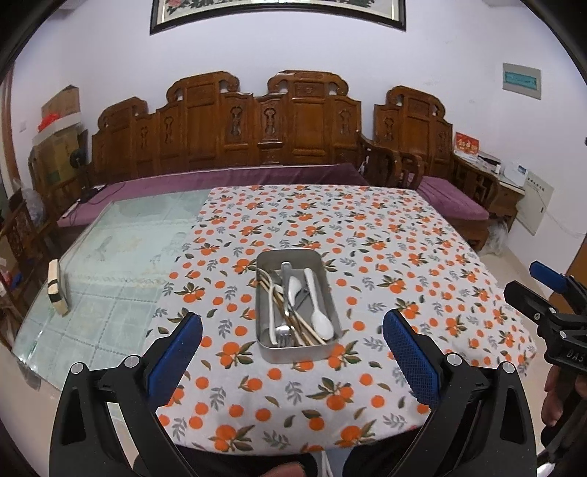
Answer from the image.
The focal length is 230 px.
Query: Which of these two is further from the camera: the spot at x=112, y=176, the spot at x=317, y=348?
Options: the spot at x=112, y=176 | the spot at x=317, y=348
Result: the spot at x=112, y=176
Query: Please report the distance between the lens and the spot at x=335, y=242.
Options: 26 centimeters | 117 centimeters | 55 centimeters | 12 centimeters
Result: 55 centimeters
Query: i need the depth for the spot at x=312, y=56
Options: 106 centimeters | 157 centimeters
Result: 106 centimeters
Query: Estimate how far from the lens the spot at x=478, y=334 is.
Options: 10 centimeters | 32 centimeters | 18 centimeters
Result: 32 centimeters
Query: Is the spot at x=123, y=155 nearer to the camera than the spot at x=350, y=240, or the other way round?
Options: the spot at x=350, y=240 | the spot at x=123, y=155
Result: the spot at x=350, y=240
